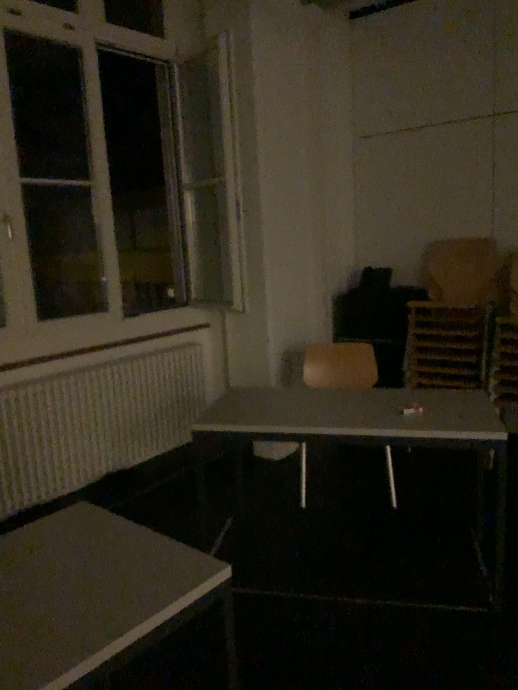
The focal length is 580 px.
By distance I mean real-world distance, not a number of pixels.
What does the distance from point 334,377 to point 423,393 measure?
0.76m

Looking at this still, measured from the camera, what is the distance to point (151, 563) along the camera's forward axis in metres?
1.34

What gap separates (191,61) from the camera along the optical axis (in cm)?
365

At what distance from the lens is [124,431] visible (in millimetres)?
3371

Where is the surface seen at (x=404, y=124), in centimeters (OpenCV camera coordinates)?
(102, -148, 403)

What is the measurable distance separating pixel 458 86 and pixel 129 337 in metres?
2.65

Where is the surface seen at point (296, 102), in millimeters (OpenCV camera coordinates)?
(254, -1536, 3797)

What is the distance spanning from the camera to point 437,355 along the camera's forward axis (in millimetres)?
3582

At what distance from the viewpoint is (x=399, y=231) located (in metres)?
4.18

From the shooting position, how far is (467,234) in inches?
153

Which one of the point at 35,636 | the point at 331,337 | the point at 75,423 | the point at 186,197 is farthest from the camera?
the point at 331,337

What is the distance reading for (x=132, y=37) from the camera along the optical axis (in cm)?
340

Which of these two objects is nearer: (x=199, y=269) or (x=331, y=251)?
(x=199, y=269)

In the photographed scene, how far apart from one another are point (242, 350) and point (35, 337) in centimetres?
132

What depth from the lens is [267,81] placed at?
11.6ft

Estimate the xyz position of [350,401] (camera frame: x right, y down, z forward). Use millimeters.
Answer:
(438, 303, 2742)

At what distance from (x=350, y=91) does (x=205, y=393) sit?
2.42 m

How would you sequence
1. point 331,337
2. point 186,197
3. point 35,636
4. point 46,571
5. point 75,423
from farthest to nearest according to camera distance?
point 331,337, point 186,197, point 75,423, point 46,571, point 35,636

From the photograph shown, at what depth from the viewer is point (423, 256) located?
4.08m

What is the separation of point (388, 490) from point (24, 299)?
7.03 feet

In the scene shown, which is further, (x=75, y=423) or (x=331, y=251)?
(x=331, y=251)

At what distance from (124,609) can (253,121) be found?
9.60 ft

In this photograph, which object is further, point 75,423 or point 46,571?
point 75,423
